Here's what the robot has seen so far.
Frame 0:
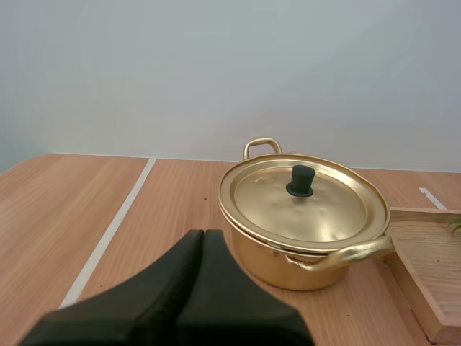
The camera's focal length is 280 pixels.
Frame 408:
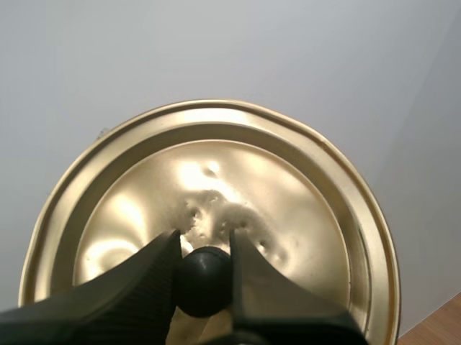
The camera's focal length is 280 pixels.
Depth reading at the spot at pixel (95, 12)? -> 14.3 inches.
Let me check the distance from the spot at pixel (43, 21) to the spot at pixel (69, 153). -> 6.6 inches.
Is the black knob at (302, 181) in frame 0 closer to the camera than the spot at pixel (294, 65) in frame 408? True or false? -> True.
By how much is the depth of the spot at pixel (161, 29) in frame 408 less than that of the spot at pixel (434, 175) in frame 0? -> 4.4 inches.
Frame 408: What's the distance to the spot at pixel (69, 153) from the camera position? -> 14.9 inches.
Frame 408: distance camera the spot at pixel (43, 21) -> 13.8 inches.
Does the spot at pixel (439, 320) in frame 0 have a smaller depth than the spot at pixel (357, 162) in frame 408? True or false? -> True.
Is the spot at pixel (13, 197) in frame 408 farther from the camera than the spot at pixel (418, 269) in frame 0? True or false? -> True.
